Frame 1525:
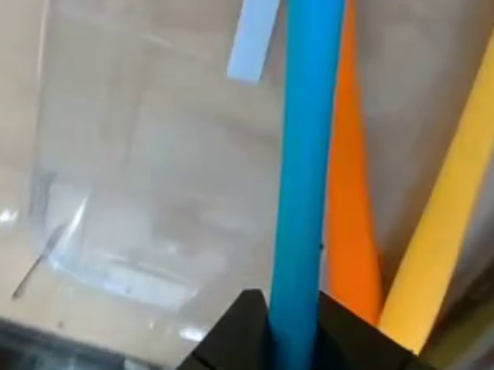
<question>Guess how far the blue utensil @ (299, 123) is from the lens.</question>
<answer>7.4 cm.</answer>
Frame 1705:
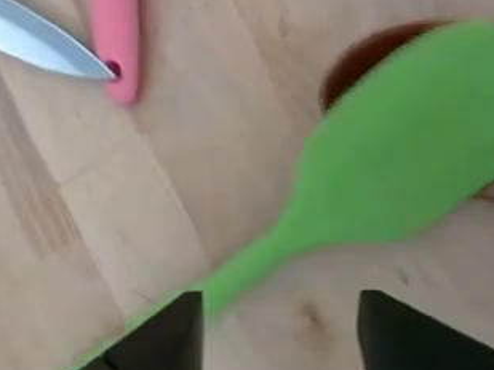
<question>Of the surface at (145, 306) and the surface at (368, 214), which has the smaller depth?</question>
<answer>The surface at (368, 214).</answer>
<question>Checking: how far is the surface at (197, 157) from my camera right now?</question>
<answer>16.7 cm.</answer>
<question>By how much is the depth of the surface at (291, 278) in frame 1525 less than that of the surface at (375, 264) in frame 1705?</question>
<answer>7.1 cm.</answer>
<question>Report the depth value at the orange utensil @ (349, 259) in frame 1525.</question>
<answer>16.7 cm.</answer>
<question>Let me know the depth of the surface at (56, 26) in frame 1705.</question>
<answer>17.4 cm.</answer>
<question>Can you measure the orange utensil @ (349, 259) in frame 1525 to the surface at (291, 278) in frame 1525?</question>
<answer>9.3 cm.</answer>
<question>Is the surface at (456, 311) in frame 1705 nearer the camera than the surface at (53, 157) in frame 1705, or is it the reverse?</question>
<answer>The surface at (456, 311) in frame 1705.</answer>
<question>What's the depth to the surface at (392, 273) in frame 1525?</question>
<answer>18.5 cm.</answer>
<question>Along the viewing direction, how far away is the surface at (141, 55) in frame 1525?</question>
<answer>15.0 cm.</answer>
